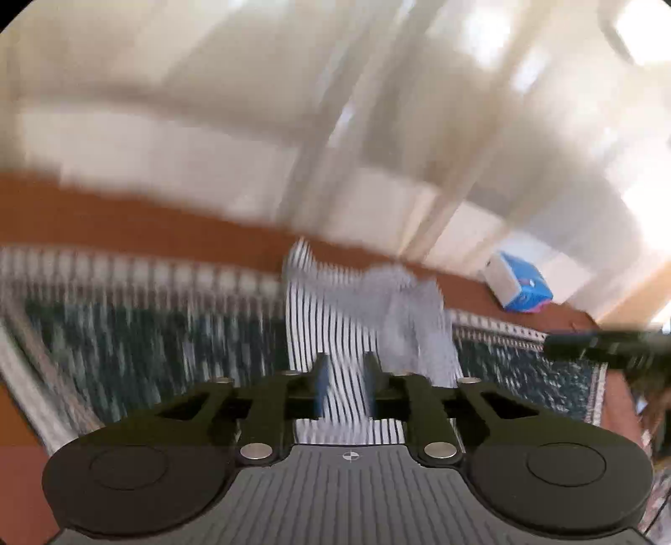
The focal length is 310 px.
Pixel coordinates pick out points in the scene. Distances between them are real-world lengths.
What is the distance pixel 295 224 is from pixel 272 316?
143 millimetres

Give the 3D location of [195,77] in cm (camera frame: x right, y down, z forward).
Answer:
(-13.8, -18.9, 21.7)

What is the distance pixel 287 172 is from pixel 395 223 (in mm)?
168

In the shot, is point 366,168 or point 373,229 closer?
point 366,168

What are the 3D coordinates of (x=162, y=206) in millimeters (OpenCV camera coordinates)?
(-222, -93, 324)

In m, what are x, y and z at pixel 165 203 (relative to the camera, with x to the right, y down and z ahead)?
(-0.217, -0.096, 0.323)

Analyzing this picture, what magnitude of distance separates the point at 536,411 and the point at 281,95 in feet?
0.99

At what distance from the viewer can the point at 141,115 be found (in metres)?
0.23

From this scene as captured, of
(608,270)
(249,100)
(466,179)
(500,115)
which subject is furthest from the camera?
(608,270)

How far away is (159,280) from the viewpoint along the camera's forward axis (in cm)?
25.8

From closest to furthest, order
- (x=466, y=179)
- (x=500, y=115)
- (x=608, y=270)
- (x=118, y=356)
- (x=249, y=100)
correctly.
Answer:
(x=118, y=356) → (x=249, y=100) → (x=500, y=115) → (x=466, y=179) → (x=608, y=270)

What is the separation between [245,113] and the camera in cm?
26.1

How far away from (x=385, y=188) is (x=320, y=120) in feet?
0.41

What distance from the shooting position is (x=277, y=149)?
0.30 meters

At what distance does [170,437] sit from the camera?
5.7 cm

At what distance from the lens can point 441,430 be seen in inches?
2.57

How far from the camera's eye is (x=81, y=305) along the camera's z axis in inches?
7.89

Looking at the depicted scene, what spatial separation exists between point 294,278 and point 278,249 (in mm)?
71

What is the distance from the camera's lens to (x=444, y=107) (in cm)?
28.8

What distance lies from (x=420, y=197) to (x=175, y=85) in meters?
0.32

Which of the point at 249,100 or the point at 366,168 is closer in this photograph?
the point at 249,100

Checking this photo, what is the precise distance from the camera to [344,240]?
0.43 meters

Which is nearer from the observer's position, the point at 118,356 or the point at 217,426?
the point at 217,426
